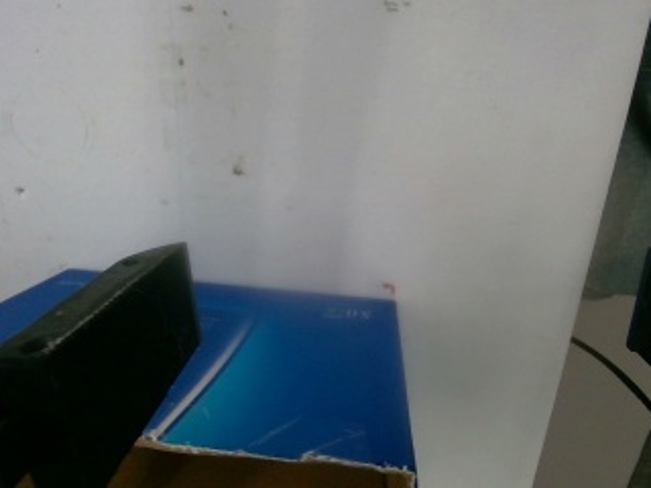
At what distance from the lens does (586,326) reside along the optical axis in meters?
0.970

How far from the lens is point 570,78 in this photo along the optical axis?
268mm

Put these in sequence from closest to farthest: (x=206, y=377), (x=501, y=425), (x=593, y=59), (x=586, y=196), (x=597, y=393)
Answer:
(x=206, y=377) < (x=593, y=59) < (x=586, y=196) < (x=501, y=425) < (x=597, y=393)

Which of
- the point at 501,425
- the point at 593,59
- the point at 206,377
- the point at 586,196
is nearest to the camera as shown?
the point at 206,377

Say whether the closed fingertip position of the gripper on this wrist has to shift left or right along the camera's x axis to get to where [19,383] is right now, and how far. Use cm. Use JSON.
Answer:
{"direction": "left", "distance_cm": 6.1}

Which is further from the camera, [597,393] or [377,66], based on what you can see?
[597,393]

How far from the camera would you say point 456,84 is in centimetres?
27.6

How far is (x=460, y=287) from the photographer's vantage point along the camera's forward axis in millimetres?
318

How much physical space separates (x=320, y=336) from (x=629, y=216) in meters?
0.302

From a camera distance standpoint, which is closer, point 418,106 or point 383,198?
point 418,106

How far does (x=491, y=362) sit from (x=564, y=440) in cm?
101.9

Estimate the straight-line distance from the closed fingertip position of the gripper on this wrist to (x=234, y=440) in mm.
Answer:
119

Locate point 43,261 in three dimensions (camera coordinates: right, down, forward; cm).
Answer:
(-20.3, 1.3, 34.0)

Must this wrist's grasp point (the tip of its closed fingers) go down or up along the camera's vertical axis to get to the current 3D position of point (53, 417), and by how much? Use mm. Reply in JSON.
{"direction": "down", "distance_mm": 16}

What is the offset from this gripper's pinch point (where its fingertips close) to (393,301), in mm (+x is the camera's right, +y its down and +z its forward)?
(30, 35, 210)

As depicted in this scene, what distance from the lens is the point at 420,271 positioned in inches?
12.49

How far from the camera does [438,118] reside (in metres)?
0.284

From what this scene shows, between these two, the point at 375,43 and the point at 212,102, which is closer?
the point at 375,43

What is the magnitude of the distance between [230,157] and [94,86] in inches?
3.76

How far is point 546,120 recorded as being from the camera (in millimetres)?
277

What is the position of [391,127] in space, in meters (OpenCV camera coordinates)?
(0.044, -0.077, 0.288)

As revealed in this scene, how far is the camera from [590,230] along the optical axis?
0.297m

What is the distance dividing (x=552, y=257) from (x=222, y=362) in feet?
0.767

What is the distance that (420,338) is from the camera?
334 millimetres

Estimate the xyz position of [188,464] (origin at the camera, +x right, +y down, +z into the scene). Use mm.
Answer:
(-87, 141, 290)

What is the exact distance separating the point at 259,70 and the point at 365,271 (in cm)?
15.3

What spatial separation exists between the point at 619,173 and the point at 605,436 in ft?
3.396
